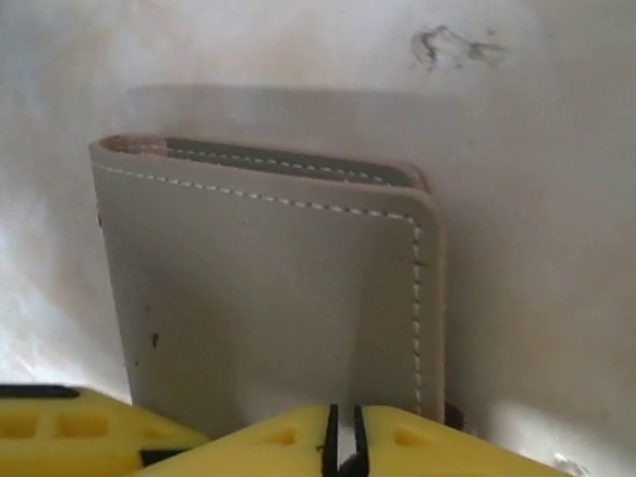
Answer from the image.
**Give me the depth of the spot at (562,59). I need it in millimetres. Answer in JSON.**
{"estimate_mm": 78}

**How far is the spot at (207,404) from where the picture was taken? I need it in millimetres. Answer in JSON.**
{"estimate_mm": 123}

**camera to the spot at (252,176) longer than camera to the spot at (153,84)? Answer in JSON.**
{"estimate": false}

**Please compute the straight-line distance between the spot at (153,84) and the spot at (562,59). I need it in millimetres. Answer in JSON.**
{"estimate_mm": 85}

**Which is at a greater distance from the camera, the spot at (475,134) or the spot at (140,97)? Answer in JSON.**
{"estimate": "spot at (140,97)"}

